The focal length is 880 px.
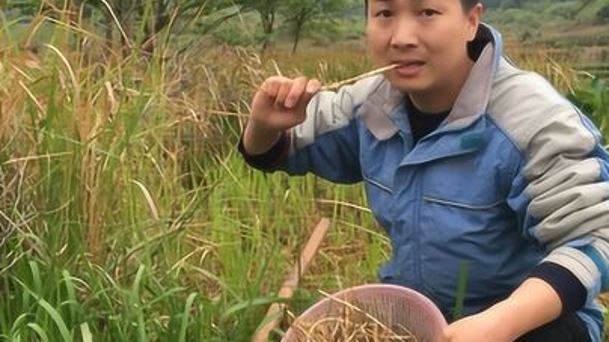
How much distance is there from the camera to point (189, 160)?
3018mm

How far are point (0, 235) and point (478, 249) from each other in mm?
735

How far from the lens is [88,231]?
156 centimetres

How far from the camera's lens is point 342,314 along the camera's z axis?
53.9 inches

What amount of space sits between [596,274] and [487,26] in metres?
0.45

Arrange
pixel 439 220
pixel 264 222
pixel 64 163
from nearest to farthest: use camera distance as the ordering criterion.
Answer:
1. pixel 439 220
2. pixel 64 163
3. pixel 264 222

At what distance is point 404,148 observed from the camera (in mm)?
1360

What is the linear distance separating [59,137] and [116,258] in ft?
0.75

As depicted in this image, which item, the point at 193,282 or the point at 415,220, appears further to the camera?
the point at 193,282

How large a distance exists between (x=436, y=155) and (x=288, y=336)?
13.7 inches

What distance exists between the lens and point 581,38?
634cm

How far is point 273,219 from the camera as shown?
234 centimetres

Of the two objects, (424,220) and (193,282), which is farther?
(193,282)

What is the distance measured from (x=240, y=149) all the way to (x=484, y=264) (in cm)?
47

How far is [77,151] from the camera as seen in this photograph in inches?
61.0

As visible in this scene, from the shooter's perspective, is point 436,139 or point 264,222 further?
point 264,222

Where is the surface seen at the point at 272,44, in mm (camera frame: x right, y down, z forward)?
(-249, -986, 6927)

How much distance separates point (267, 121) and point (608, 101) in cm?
166

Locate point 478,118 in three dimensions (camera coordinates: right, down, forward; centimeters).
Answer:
(25, -8, 124)

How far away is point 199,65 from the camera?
3.11 metres

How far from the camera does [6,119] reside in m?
1.53

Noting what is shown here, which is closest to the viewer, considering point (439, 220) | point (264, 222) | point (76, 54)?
point (439, 220)

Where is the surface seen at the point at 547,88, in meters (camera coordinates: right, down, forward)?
(0.35, -0.12, 1.26)
